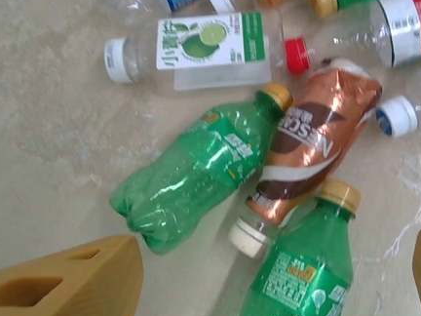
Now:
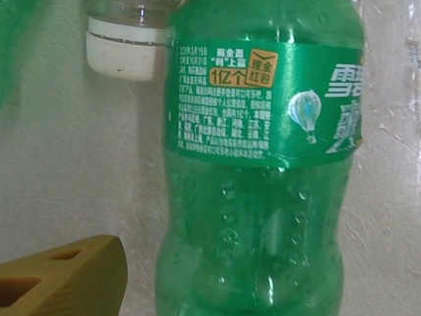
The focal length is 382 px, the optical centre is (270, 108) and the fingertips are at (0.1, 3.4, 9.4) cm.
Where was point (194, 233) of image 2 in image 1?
out of view
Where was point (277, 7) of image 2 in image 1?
[321, 251]
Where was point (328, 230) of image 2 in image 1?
out of view
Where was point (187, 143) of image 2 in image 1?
[267, 291]
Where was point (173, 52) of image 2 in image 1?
[274, 251]
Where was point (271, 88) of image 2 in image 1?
[309, 283]
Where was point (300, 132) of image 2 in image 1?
[313, 306]
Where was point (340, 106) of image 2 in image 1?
[332, 303]
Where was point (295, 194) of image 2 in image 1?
out of view
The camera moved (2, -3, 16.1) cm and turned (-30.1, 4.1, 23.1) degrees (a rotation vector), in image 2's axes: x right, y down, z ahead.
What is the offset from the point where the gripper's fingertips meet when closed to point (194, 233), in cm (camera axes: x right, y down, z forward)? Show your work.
In image 1: out of view, so can't triangulate
Estimated depth ≈ 10.5 cm
Right of the camera = (x - centre x) × depth / focal length = (194 - 270) × 10.5 / 382 = -2.1 cm
Down from the camera = (y - centre y) × depth / focal length = (233 - 108) × 10.5 / 382 = 3.4 cm
From the fingertips = (right, down, depth) - fingertips = (-2.1, 3.4, 10.5) - (0.1, 3.4, 9.4) = (-2.2, 0.0, 1.1) cm
Between the fingers? maybe
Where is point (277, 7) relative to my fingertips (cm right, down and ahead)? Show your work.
In image 1: (321, 251)
Lens distortion: small
Corrected for the turn = (321, 251) rotated by (30.1, -4.1, -23.1) degrees = (302, 24)
Shift in x = 302 - 277 = 25 px
Pixels from centre = 302 - 270 = 32 px
Depth = (focal length × move right - pixels from centre × move ahead) / shift = (382 × 2 - 32 × 16.1) / 25 = (764 - 515.2) / 25 = 248.8 / 25 = 10.0 cm
Right of the camera = (x - centre x) × depth / focal length = (277 - 270) × 10.0 / 382 = 0.2 cm
Down from the camera = (y - centre y) × depth / focal length = (7 - 108) × 10.0 / 382 = -2.6 cm
From the fingertips = (right, down, depth) - fingertips = (0.2, -2.6, 10.0) - (0.1, 3.4, 9.4) = (0.1, -6.0, 0.6) cm
Between the fingers? no
